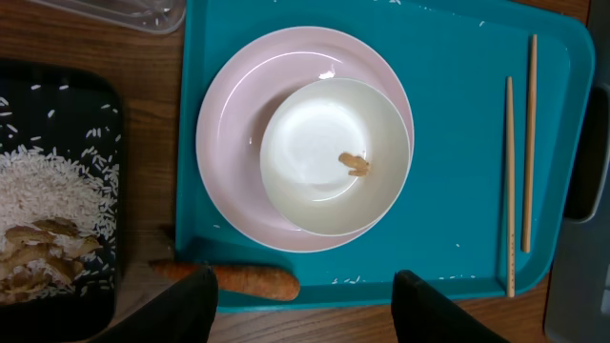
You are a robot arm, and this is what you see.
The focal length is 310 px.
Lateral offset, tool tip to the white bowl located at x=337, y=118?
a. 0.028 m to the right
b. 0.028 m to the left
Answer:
a.
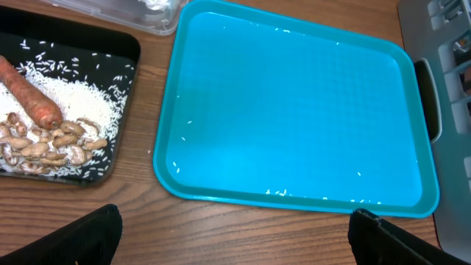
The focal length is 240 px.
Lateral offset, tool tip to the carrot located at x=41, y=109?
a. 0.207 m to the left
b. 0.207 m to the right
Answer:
a.
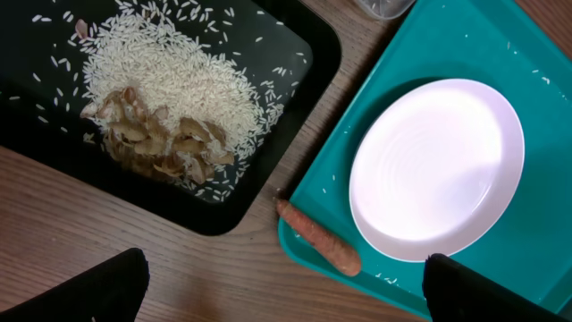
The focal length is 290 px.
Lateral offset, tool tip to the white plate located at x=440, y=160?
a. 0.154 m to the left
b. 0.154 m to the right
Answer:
b.
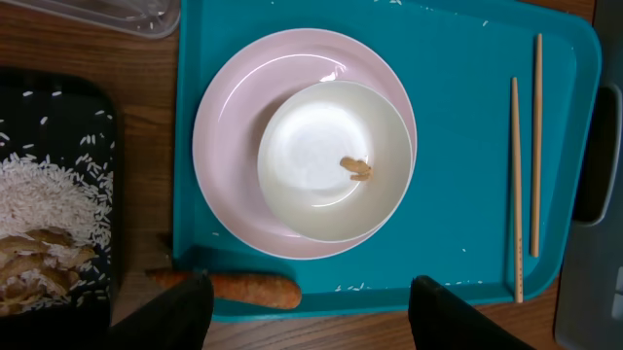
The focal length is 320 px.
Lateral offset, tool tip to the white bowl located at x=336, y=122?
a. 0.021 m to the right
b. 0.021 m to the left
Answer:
a.
